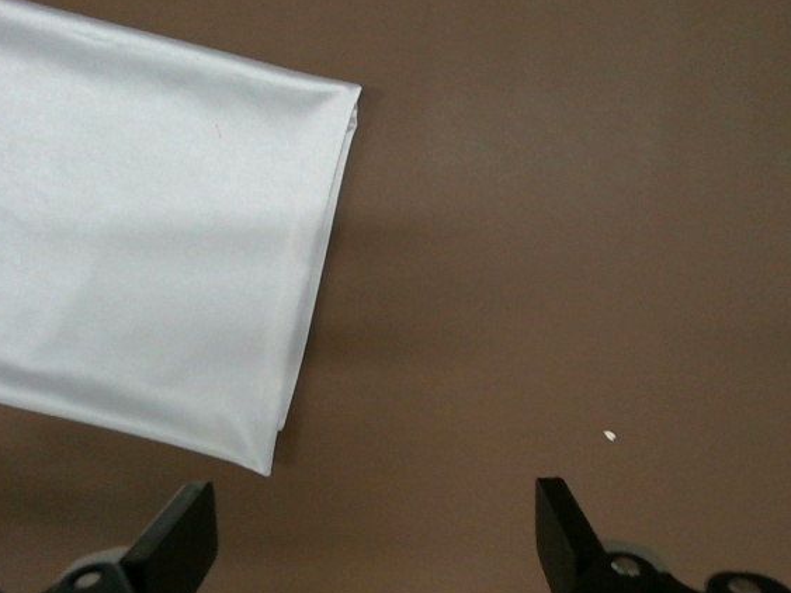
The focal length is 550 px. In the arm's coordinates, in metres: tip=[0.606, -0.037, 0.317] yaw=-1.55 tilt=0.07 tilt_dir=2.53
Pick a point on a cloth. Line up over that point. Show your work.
Cloth: at (152, 177)
Spot straight below the gripper: (412, 294)
Gap right in the image ≈ -0.221 m
Gap up in the image ≈ 0.105 m
Image right, in the arm's axes = (cos(yaw), sin(yaw)) = (cos(-1.55), sin(-1.55)) = (0.021, -1.000)
Image up, in the arm's axes = (-sin(yaw), cos(yaw)) = (1.000, 0.021)
Move = gap right * image right + gap up * image up = -0.221 * (0.021, -1.000) + 0.105 * (1.000, 0.021) = (0.100, 0.223) m
Goal = tip + move = (0.606, -0.037) + (0.100, 0.223) = (0.706, 0.186) m
Distance to move = sqrt(0.100^2 + 0.223^2) = 0.244 m
Lined up already (within 0.02 m)? 0.244 >= 0.02, so no
